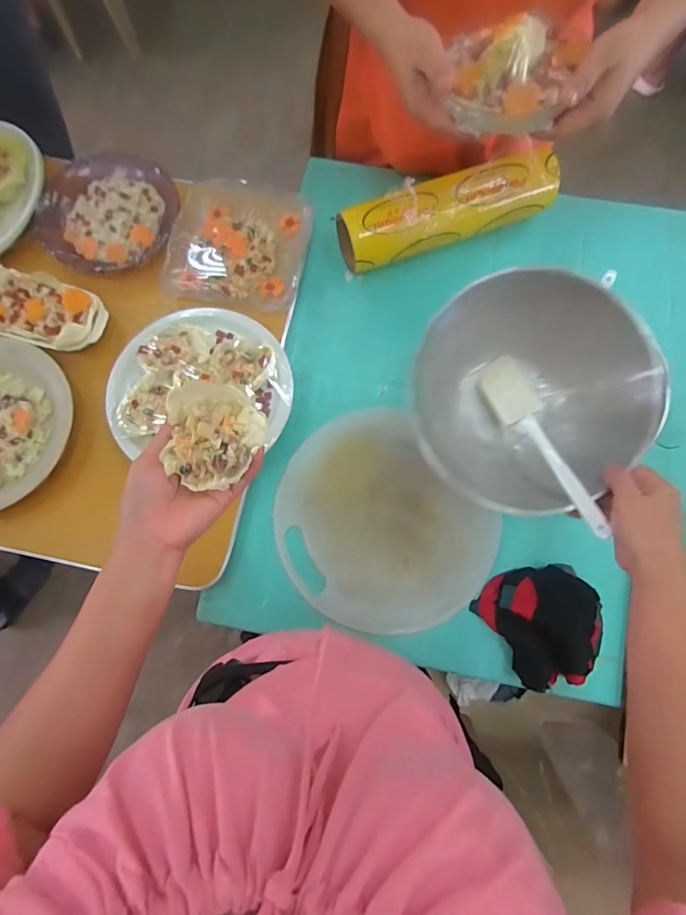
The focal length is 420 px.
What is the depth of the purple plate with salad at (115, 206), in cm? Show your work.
Endpoints: (35, 214), (177, 214)
Real size ≈ 21.3 cm
Apparent size = 177 - 35 = 142 px
Depth = focal length × real size / apparent size = 420 × 21.3 / 142 = 63.0 cm
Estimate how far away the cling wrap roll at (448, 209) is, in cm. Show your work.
Endpoints: (338, 244), (560, 170)
Real size ≈ 34.1 cm
Apparent size = √((560 - 338)² + (244 - 170)²) = 234 px
Depth = focal length × real size / apparent size = 420 × 34.1 / 234 = 61.2 cm
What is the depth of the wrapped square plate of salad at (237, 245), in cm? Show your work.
Endpoints: (170, 232), (305, 261)
Real size ≈ 20.6 cm
Apparent size = √((305 - 170)² + (261 - 232)²) = 138 px
Depth = focal length × real size / apparent size = 420 × 20.6 / 138 = 62.7 cm
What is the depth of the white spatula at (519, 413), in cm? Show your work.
Endpoints: (491, 362), (603, 539)
Real size ≈ 22.4 cm
Apparent size = √((603 - 491)² + (539 - 362)²) = 209 px
Depth = focal length × real size / apparent size = 420 × 22.4 / 209 = 45.0 cm
